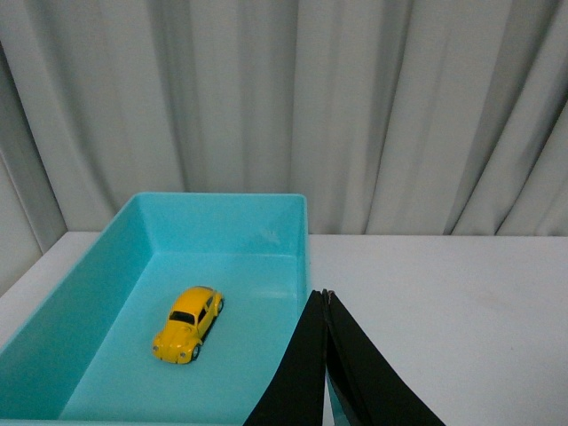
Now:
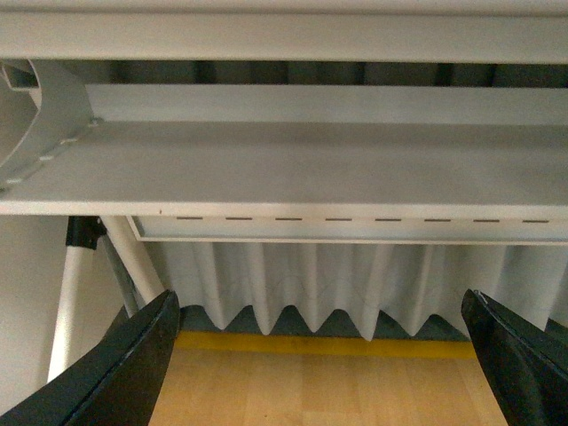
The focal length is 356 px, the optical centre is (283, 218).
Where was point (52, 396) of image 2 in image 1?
on the gripper
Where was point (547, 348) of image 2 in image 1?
on the gripper
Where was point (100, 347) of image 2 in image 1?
on the gripper
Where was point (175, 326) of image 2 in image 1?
on the gripper
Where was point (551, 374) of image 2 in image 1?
on the gripper
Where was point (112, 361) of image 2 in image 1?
on the gripper
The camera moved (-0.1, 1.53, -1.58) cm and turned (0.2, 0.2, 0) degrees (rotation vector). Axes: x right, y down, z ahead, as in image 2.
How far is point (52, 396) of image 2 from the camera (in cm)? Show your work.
In image 1: it moves with the camera, so can't triangulate
Estimated depth ≈ 6.2 cm
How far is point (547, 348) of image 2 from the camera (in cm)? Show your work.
In image 1: it moves with the camera, so can't triangulate
Estimated depth ≈ 7.3 cm
